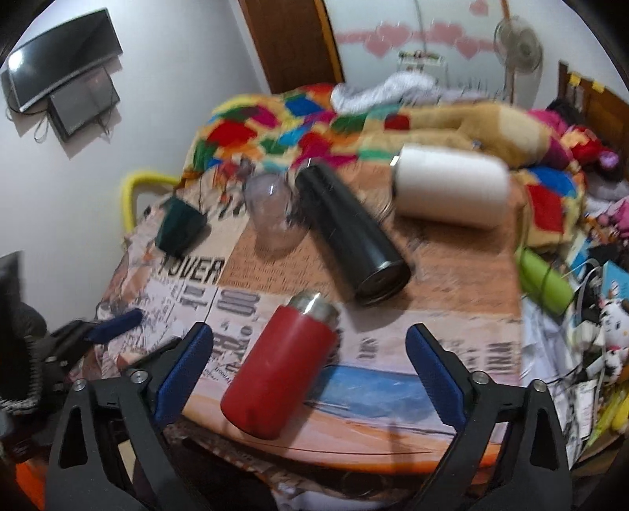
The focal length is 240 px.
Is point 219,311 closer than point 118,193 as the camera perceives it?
Yes

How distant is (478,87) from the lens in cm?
119.3

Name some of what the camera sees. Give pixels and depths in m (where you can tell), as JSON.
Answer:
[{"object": "dark green cup", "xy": [179, 228], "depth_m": 0.344}, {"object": "multicoloured blanket", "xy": [315, 122], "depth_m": 0.727}, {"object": "black flask", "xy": [350, 232], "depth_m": 0.221}, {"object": "clear cup", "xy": [273, 212]}, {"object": "white flask", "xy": [448, 189], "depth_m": 0.215}, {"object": "green bottle", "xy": [545, 283]}]

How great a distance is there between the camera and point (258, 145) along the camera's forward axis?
70.3cm

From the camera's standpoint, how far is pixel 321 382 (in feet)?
0.67

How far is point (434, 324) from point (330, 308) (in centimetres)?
10.6

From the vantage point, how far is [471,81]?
3.907 ft

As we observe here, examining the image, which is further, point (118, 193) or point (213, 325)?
point (118, 193)

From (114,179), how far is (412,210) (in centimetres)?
146.1

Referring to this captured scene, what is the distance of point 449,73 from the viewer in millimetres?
1228

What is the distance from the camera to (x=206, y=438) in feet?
0.95

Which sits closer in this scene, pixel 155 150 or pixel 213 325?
pixel 213 325

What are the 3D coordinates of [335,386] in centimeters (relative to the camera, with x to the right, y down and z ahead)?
(2.6, 11.4, 19.7)

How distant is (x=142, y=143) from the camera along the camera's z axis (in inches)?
44.41

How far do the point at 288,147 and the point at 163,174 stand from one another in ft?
3.56

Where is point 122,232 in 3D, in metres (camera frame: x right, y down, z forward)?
(-1.053, -0.156, 1.093)

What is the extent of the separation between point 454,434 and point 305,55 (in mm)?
2965

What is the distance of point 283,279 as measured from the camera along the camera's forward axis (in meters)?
0.28
